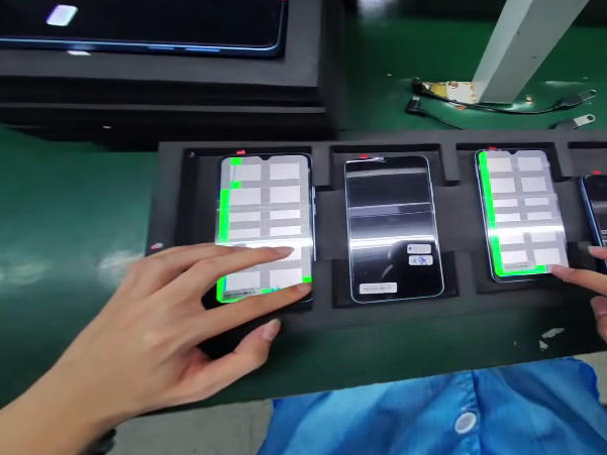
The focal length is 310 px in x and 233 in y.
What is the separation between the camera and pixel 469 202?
273 mm

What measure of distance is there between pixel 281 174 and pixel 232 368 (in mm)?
191

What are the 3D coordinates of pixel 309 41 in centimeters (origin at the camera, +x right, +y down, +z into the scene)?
(0.1, -15.8, 20.7)

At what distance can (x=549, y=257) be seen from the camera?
0.233 m

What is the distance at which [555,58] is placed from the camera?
0.285 meters

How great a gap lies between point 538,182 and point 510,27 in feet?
0.569

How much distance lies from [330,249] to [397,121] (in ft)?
0.592

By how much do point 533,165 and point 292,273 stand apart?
0.257m

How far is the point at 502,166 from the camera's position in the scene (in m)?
0.255

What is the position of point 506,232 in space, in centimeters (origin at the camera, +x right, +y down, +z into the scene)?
(17.5, 1.0, 24.8)

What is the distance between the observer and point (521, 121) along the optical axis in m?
0.272

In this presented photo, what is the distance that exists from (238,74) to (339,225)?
0.162 meters

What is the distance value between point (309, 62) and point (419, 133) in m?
0.130

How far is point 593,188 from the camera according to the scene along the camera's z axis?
0.756 feet

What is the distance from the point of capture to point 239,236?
315 millimetres

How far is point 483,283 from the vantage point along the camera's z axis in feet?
0.830

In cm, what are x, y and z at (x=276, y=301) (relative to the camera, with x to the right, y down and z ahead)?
(-1.6, 7.0, 26.6)

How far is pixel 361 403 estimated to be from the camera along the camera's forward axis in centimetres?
37.5
